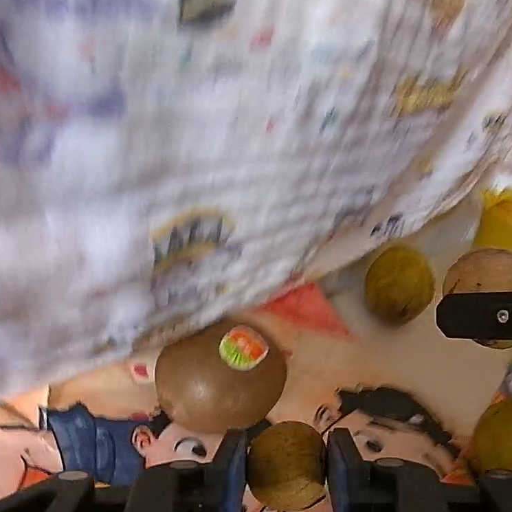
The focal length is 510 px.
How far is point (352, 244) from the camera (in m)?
0.31
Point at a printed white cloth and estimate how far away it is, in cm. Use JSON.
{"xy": [54, 104], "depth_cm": 9.6}
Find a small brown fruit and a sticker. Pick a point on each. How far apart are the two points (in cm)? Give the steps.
Small brown fruit: pixel (222, 376), depth ≈ 21.0 cm
Sticker: pixel (241, 349), depth ≈ 21.8 cm
Offset across the image ≈ 1.3 cm
Depth offset = 21.8 - 21.0 = 0.8 cm
Straight-line distance = √(offset across the image² + depth offset²) = √(1.3² + 0.8²) = 1.5 cm
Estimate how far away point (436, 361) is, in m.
0.37
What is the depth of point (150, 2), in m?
0.10
